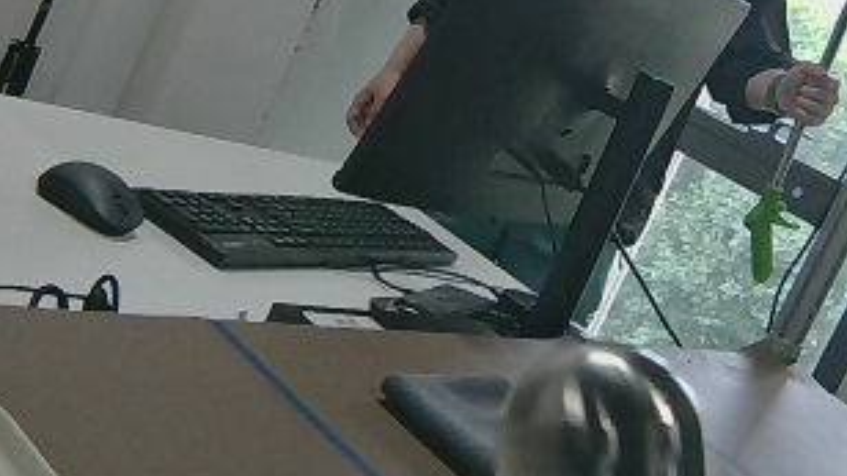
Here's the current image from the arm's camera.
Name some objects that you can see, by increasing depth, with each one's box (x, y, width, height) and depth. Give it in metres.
1. black computer mouse: [36, 160, 107, 77]; 1.167 m
2. black keyboard: [135, 187, 321, 83]; 1.257 m

